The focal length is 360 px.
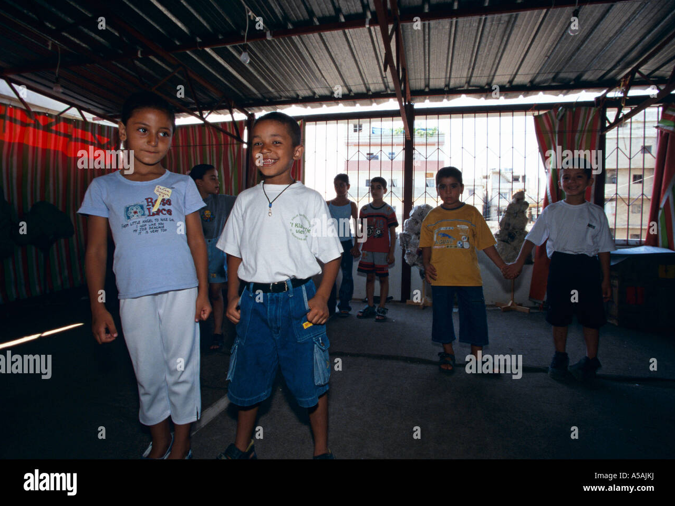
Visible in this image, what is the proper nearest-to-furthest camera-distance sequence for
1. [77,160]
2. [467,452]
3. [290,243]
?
1. [290,243]
2. [467,452]
3. [77,160]

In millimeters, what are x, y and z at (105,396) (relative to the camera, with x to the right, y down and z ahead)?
(-1681, 1039, 2635)

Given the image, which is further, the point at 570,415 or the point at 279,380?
the point at 279,380

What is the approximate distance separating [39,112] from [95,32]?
9.06 feet

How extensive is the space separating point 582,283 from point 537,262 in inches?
134

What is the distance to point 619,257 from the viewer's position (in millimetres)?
4760

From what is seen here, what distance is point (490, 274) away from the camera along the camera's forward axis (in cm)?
620

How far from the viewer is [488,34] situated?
4.56m

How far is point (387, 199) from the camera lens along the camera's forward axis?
6704 mm

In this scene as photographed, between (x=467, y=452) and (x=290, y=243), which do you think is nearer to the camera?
(x=290, y=243)

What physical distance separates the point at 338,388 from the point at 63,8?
17.2 feet

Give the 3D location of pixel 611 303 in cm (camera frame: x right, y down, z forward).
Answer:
(365, 68, 481)

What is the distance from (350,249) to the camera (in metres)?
5.25

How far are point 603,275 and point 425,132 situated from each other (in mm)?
4422

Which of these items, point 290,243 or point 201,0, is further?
point 201,0

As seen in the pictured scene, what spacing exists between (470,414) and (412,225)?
3.84 m

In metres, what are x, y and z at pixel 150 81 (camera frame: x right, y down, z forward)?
(-3.13, -2.87, 6.08)

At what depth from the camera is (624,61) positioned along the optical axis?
513cm

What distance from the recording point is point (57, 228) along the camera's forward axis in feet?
19.9

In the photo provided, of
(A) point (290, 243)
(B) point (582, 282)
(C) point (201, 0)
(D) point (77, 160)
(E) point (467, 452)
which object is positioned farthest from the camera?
(D) point (77, 160)

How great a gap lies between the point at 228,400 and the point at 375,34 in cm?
447

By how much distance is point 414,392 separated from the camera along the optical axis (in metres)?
2.68

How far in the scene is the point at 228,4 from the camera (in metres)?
4.06
